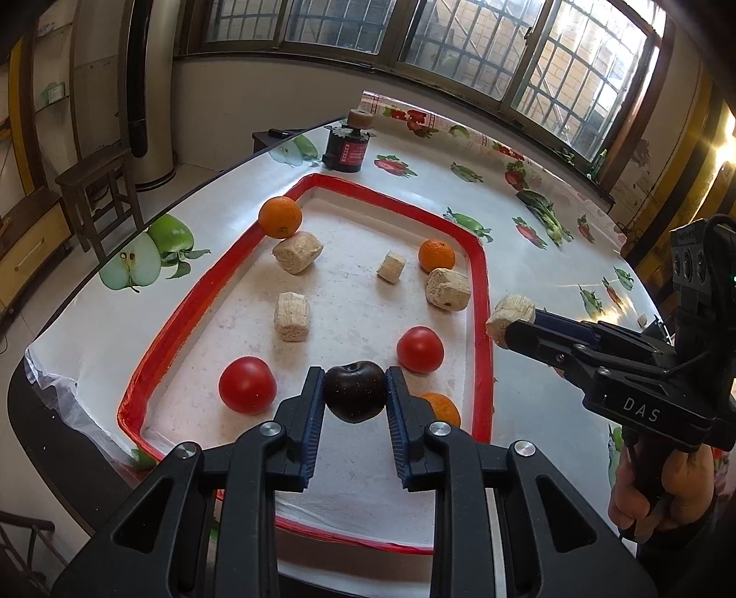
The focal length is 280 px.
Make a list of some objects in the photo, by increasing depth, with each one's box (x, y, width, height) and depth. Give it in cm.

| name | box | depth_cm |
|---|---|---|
| red tomato | [218, 356, 59, 58] | 13.7 |
| orange fruit | [420, 392, 40, 36] | 15.3 |
| red tomato | [397, 326, 47, 48] | 18.3 |
| orange fruit | [258, 196, 44, 43] | 20.6 |
| white tray | [121, 175, 372, 377] | 23.9 |
| orange fruit | [418, 239, 37, 34] | 25.4 |
| black bottle | [322, 109, 51, 63] | 34.9 |

